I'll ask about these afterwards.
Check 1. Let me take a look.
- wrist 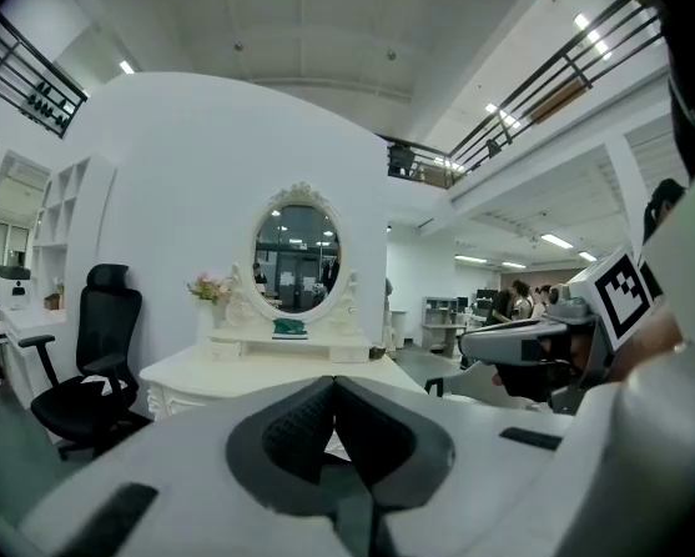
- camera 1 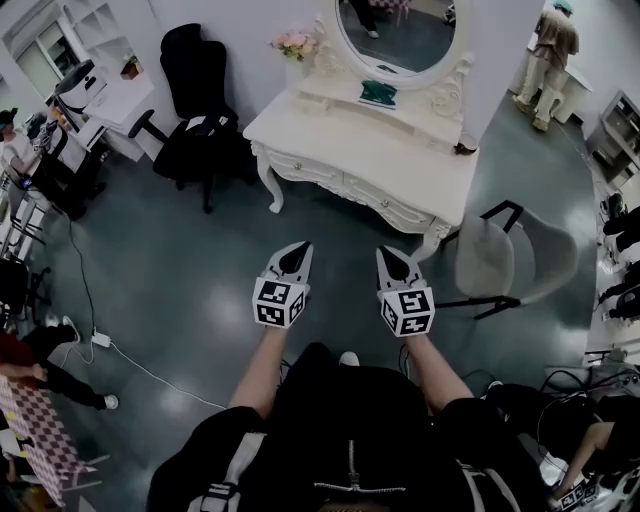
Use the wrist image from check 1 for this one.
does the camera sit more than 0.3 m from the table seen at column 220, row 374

yes

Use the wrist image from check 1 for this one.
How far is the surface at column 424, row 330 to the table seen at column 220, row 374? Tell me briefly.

4.618 m

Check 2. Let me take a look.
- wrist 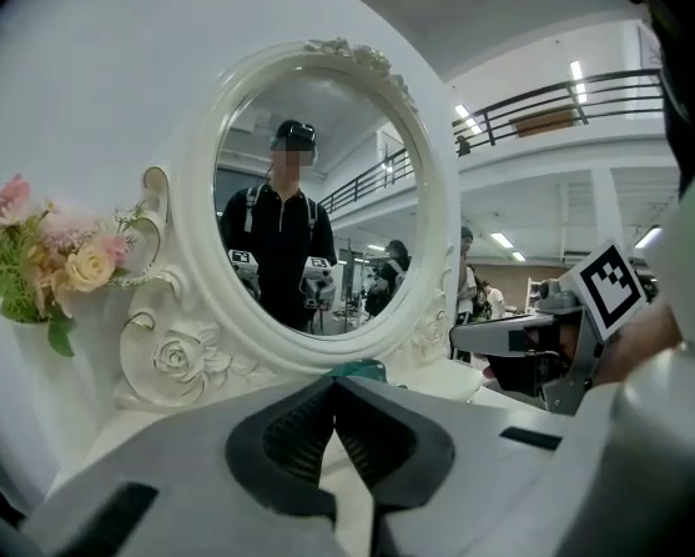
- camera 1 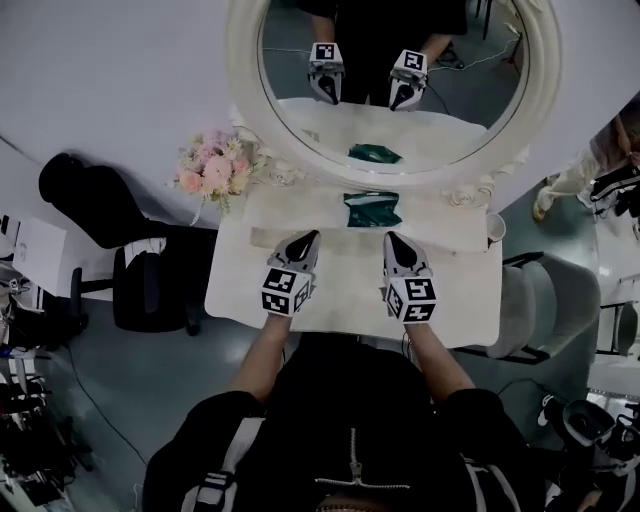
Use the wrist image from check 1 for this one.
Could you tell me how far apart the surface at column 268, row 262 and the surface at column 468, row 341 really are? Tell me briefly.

Around 0.929 m, point to point.

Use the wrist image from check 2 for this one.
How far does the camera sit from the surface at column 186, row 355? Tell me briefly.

About 0.166 m from the camera.

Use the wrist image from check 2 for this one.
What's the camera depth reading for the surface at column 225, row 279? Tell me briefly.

I'd say 0.198 m.

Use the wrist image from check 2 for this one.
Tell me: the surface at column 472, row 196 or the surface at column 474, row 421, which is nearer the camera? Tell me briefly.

The surface at column 474, row 421 is nearer the lens.

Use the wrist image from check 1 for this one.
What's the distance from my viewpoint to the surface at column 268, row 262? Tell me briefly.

Close to 0.922 m.

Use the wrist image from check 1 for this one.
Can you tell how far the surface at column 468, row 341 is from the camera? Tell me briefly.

Approximately 0.175 m.

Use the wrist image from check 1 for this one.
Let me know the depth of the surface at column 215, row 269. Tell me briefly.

About 0.837 m.

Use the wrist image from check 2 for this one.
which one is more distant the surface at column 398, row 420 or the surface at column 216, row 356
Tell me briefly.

The surface at column 216, row 356 sits farther back.

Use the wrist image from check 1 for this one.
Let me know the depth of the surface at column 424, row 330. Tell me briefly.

The surface at column 424, row 330 sits about 4.400 m away.

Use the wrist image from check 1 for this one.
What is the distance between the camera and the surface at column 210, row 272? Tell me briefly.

Approximately 0.832 m.

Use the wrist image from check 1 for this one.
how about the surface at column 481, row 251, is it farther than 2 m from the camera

yes

